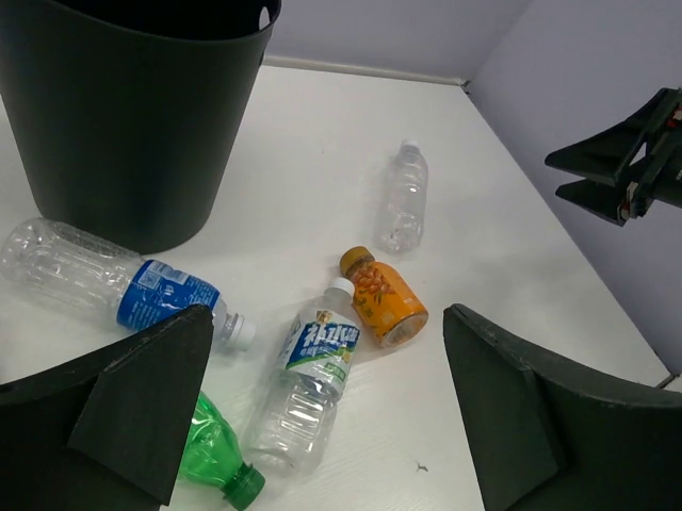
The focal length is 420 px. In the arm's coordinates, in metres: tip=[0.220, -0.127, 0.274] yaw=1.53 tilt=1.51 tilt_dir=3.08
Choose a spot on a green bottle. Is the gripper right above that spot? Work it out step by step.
Green bottle: pixel (211, 462)
Going straight down, the gripper lands at: (221, 438)
Error right in the picture ≈ -0.004 m
Error up in the picture ≈ -0.017 m
Picture right, in the arm's axes = (cos(yaw), sin(yaw)) = (cos(1.53), sin(1.53)) = (0.041, 0.999)
Picture up, in the arm's axes = (-sin(yaw), cos(yaw)) = (-0.999, 0.041)
Move = error right × picture right + error up × picture up = -0.004 × (0.041, 0.999) + (-0.017) × (-0.999, 0.041) = (0.017, -0.005) m
Target = tip + move = (0.220, -0.127) + (0.017, -0.005) = (0.237, -0.132) m
Distance to move = √(0.017² + (-0.005)²) = 0.018 m
Lined up (within 0.02 m)? 0.018 < 0.02, so yes
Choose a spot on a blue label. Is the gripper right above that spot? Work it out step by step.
Blue label: pixel (160, 292)
Going straight down, the gripper lands at: (221, 438)
Error right in the picture ≈ -0.070 m
Error up in the picture ≈ 0.105 m
Picture right, in the arm's axes = (cos(yaw), sin(yaw)) = (cos(1.53), sin(1.53)) = (0.041, 0.999)
Picture up, in the arm's axes = (-sin(yaw), cos(yaw)) = (-0.999, 0.041)
Move = error right × picture right + error up × picture up = -0.070 × (0.041, 0.999) + 0.105 × (-0.999, 0.041) = (-0.108, -0.066) m
Target = tip + move = (0.220, -0.127) + (-0.108, -0.066) = (0.112, -0.193) m
Distance to move = √((-0.108)² + (-0.066)²) = 0.127 m
Lined up (within 0.02 m)? 0.127 ≥ 0.02, so no
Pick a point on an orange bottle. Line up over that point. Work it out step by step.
Orange bottle: pixel (385, 300)
Going straight down, the gripper lands at: (221, 438)
Error right in the picture ≈ 0.145 m
Error up in the picture ≈ 0.148 m
Picture right, in the arm's axes = (cos(yaw), sin(yaw)) = (cos(1.53), sin(1.53)) = (0.041, 0.999)
Picture up, in the arm's axes = (-sin(yaw), cos(yaw)) = (-0.999, 0.041)
Move = error right × picture right + error up × picture up = 0.145 × (0.041, 0.999) + 0.148 × (-0.999, 0.041) = (-0.142, 0.151) m
Target = tip + move = (0.220, -0.127) + (-0.142, 0.151) = (0.078, 0.024) m
Distance to move = √((-0.142)² + 0.151²) = 0.207 m
Lined up before the move (within 0.02 m)? 0.207 ≥ 0.02, so no
